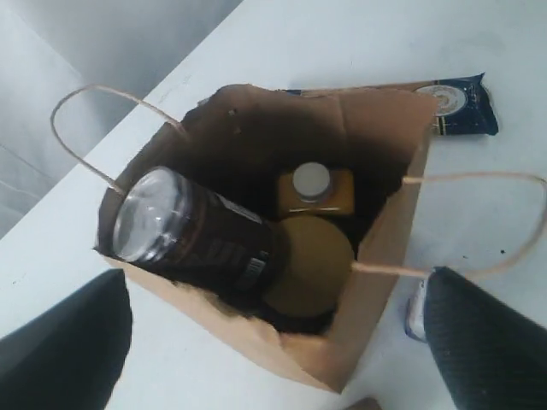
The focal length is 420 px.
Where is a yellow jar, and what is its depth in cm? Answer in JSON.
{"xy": [314, 189], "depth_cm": 40.4}
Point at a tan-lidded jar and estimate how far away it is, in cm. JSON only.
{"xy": [308, 277], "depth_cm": 35.6}
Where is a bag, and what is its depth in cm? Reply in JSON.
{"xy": [385, 231], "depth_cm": 28.1}
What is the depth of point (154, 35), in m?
0.74
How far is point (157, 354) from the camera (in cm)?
52.8
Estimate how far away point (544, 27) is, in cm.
62.0
